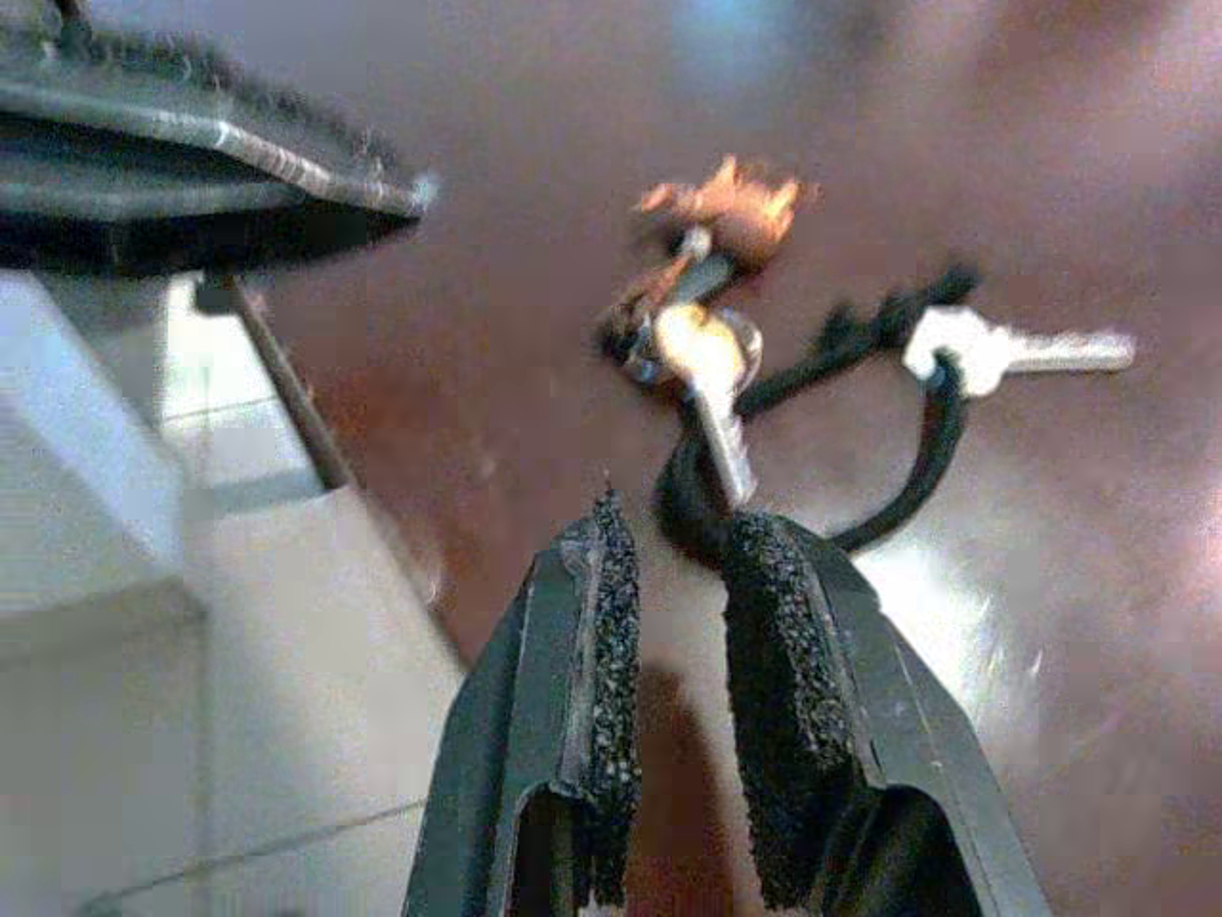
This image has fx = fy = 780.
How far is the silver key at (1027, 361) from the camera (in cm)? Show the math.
Actual size ≈ 4.5 cm
Opposite edges: (910, 343), (1091, 372)
Size in the image = √((1091 − 910)² + (372 − 343)²) = 183 px
Distance from the camera = focal length × actual size ÷ size in the image = 780 × 4.5 ÷ 183 = 19.2 cm
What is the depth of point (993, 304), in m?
0.190
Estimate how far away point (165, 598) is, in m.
0.821
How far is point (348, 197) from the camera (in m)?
0.111
